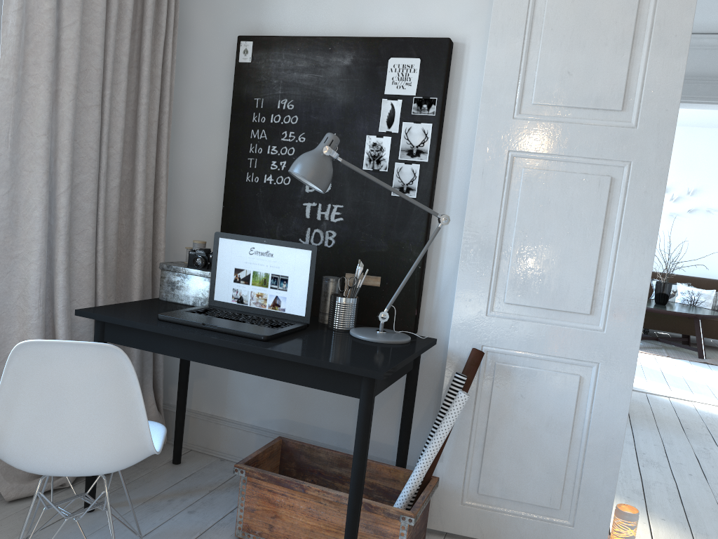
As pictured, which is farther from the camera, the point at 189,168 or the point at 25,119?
the point at 189,168

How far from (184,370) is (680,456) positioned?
2.88 meters

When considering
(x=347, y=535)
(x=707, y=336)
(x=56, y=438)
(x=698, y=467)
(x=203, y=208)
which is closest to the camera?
(x=56, y=438)

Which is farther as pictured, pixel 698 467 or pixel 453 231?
pixel 698 467

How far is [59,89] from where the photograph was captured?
223 centimetres

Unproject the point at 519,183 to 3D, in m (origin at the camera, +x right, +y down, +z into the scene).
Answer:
(0.58, -0.35, 2.25)

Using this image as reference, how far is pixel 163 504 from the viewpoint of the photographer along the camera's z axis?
2422 millimetres

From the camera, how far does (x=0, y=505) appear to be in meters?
2.28

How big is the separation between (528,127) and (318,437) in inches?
61.7

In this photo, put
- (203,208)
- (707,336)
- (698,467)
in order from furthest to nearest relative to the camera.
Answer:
(707,336) > (698,467) > (203,208)

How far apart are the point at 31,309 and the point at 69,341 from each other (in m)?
0.88

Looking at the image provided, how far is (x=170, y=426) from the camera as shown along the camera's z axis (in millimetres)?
3023

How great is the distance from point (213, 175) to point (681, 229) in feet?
24.7

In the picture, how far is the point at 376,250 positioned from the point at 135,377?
46.8 inches

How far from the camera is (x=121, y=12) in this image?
2.49 m

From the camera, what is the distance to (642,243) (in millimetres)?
2172

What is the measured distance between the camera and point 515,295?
7.47 ft

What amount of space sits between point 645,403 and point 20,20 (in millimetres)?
4638

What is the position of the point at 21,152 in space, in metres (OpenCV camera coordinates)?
(-1.18, -0.45, 2.17)

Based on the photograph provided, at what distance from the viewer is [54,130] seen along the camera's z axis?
2.26 metres

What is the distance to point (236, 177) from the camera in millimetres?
2756

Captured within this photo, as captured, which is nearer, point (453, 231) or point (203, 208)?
point (453, 231)

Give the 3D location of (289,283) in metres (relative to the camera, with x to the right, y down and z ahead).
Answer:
(-0.26, 0.01, 2.33)
